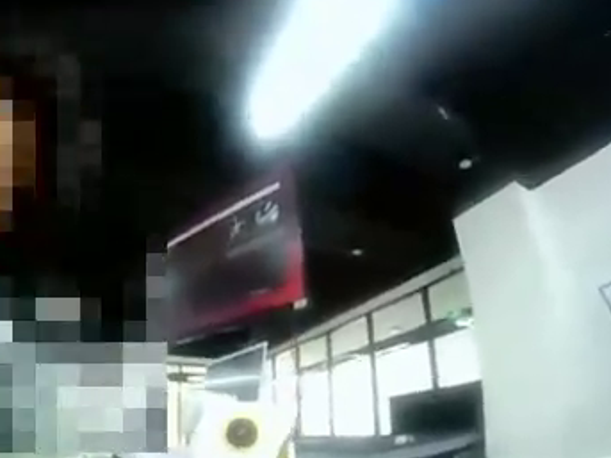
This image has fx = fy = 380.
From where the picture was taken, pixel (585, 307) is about 2.05 m away.
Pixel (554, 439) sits 1.88 m from the camera.
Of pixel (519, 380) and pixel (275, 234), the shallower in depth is pixel (275, 234).
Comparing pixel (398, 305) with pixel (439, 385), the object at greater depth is pixel (398, 305).
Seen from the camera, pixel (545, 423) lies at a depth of 1.98 m.
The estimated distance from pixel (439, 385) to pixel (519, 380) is 1.38 m.
